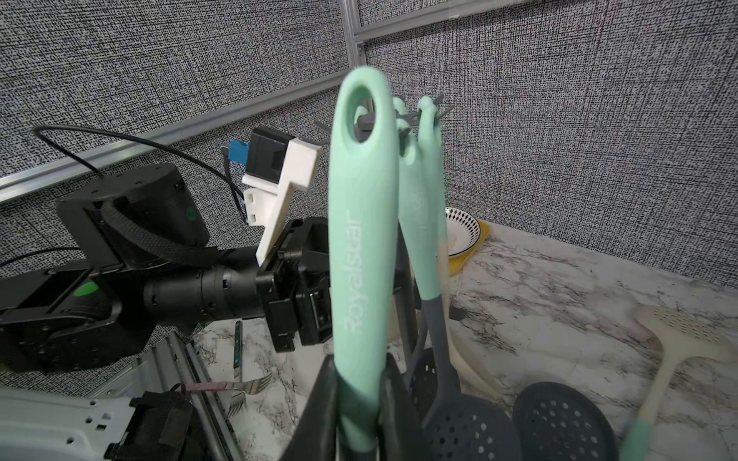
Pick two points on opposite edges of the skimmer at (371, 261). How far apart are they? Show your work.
True size ≈ 1.7 cm
Opposite edges: (329, 261), (395, 261)
Size in the image = 395 - 329 = 66 px
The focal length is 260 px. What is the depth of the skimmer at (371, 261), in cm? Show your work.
Depth = focal length × true size / size in the image = 260 × 1.7 / 66 = 6.7 cm
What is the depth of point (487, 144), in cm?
66.2
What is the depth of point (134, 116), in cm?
49.6
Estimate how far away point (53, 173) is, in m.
0.43
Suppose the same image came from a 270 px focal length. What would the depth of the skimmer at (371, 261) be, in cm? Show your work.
Depth = focal length × true size / size in the image = 270 × 1.7 / 66 = 7.0 cm
